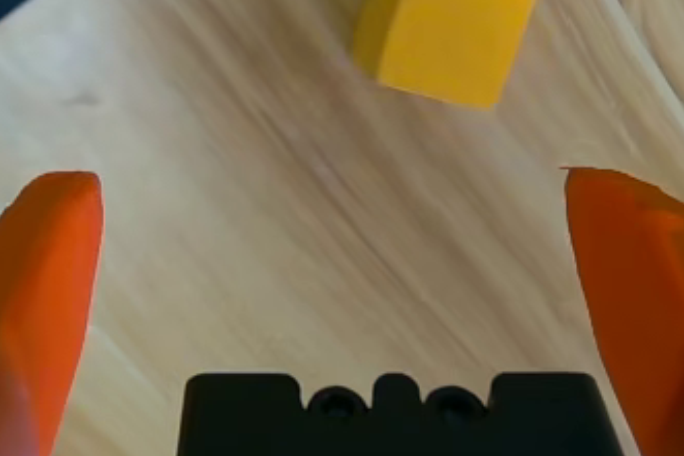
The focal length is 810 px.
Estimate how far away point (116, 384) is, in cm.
30.1
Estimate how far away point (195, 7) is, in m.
0.263
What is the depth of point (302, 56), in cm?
27.2
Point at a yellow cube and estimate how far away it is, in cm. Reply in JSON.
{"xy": [443, 23], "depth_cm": 23.3}
